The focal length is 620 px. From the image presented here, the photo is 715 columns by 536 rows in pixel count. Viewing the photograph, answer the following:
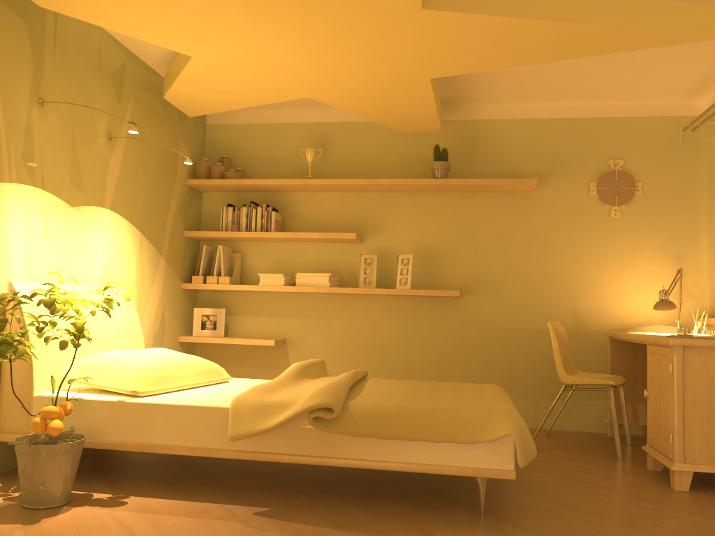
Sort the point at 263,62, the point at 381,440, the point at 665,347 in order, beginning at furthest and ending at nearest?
the point at 263,62
the point at 665,347
the point at 381,440

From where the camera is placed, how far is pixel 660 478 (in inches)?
125

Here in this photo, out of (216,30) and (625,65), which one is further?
(625,65)

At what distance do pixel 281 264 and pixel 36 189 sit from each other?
210 cm

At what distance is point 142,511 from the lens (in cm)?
241

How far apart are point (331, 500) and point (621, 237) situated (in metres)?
3.02

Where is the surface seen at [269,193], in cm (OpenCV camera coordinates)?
(-70, -59, 495)

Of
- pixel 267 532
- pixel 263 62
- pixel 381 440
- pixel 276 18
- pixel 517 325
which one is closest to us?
pixel 267 532

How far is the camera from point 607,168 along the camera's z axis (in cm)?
455

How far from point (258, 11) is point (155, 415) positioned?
6.10 feet

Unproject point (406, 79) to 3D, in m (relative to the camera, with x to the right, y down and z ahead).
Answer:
(0.28, -1.09, 3.59)

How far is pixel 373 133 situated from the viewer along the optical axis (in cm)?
485

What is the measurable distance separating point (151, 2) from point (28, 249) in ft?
4.33

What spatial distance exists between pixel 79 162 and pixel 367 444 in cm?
223

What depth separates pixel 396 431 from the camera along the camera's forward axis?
244 centimetres

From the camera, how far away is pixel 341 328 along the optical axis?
4777mm

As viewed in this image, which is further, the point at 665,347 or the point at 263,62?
the point at 263,62

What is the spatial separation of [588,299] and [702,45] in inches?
70.9

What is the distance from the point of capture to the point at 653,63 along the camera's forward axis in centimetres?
384

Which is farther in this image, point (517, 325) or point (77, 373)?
point (517, 325)

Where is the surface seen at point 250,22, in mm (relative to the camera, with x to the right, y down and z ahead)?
(-508, -1164, 2936)

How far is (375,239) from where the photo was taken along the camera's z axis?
15.7ft

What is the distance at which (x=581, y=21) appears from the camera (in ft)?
9.31
